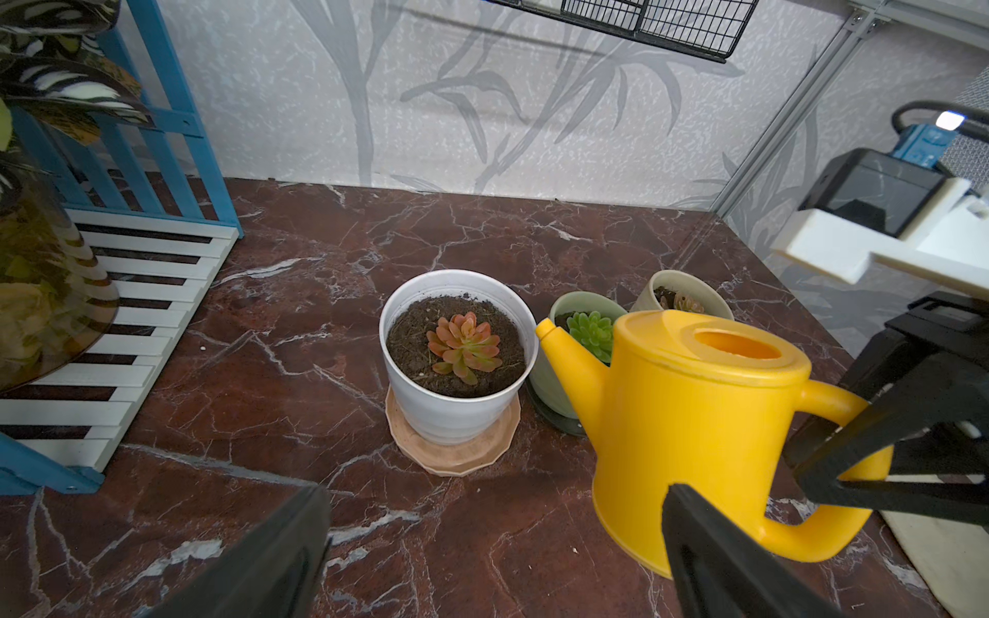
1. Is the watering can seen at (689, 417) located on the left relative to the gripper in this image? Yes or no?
no
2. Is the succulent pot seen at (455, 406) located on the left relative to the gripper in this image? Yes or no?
yes
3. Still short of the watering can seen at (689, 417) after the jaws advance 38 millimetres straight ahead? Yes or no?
yes
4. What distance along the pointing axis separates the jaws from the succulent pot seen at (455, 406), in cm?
12 centimetres
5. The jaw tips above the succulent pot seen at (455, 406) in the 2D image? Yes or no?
no
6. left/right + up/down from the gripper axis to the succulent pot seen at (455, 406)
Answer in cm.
3 centimetres to the left; 8 centimetres down
